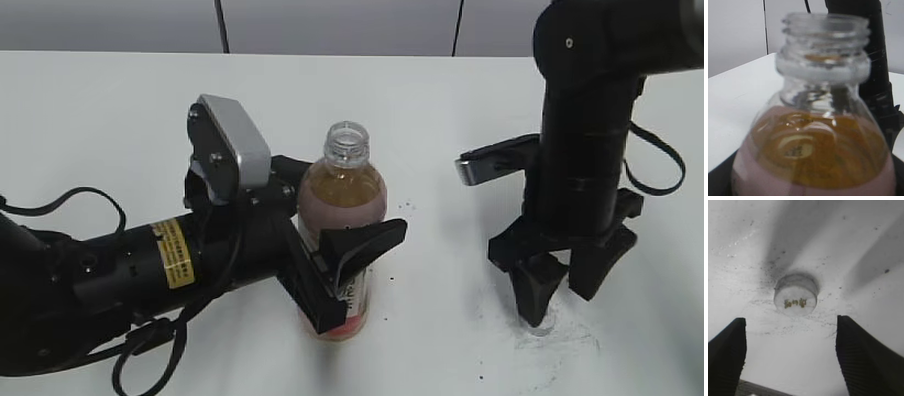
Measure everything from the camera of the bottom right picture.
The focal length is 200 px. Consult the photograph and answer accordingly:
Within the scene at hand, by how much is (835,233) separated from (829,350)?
4.44 inches

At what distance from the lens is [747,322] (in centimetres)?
16.5

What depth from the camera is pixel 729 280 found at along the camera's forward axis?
0.136 metres

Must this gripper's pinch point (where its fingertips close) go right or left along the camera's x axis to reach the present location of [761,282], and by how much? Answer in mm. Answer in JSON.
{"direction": "left", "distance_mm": 22}

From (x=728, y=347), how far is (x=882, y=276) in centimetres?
9.9

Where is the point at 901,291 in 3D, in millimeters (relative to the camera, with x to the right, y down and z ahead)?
(62, -4, 137)

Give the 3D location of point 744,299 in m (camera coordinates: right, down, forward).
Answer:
(-0.046, 0.001, 0.148)

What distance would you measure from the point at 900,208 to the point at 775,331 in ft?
0.407

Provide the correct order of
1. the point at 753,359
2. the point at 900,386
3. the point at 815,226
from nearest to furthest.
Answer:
the point at 900,386 < the point at 815,226 < the point at 753,359

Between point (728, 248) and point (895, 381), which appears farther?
point (728, 248)

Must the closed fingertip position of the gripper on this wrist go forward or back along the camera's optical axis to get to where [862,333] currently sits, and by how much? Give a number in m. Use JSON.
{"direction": "back", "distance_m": 0.023}

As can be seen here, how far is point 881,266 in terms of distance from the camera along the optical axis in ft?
0.408

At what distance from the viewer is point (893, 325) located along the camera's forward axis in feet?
0.522

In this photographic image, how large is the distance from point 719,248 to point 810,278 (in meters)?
0.060

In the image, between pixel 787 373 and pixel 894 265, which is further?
pixel 787 373

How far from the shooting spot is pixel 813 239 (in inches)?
4.48

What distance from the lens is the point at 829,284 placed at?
13.5cm

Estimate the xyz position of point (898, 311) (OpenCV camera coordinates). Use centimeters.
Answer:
(6.6, 1.0, 15.0)

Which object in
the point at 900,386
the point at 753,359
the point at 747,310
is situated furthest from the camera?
the point at 753,359

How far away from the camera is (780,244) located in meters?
0.116

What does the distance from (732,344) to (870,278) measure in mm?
91

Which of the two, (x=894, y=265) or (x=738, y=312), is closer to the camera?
(x=894, y=265)

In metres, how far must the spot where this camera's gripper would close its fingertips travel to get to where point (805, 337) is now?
0.055

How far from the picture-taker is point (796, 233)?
0.111 meters

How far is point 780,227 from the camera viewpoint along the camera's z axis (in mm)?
109

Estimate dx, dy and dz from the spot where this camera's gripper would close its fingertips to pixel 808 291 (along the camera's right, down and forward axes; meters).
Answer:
(0.010, -0.025, 0.004)

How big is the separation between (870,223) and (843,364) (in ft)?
0.251
